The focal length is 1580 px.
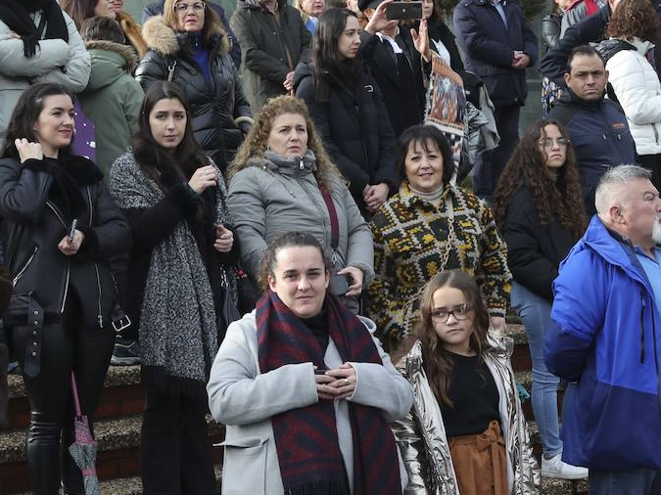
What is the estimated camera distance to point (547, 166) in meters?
8.39

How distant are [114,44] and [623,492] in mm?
3639

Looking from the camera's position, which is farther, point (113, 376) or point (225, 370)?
point (113, 376)

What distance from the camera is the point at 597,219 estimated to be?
6.58 meters

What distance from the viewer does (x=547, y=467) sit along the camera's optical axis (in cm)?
832

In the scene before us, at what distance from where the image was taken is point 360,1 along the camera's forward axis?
33.3 feet

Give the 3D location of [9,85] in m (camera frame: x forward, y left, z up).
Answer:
(7.66, 1.56, 0.79)

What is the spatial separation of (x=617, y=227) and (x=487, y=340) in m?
0.90

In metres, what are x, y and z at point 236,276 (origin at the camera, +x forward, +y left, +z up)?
(7.27, 0.43, -0.13)

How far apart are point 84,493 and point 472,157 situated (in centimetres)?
473

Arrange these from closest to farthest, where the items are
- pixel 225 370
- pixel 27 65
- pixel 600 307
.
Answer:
pixel 225 370
pixel 600 307
pixel 27 65

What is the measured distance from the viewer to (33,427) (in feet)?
20.9

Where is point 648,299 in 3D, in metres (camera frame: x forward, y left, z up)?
(6.39, -1.27, -0.21)

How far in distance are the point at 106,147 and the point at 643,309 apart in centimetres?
312

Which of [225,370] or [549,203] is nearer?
[225,370]

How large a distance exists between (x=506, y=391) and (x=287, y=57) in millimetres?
4378

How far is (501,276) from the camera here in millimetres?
7821

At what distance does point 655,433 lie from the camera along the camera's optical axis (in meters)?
6.30

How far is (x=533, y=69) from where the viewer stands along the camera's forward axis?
53.8 ft

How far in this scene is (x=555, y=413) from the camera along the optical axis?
27.6ft

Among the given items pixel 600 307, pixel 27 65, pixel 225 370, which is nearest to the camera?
pixel 225 370

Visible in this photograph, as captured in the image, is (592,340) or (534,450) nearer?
(592,340)

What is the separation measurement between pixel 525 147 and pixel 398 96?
1.30 metres
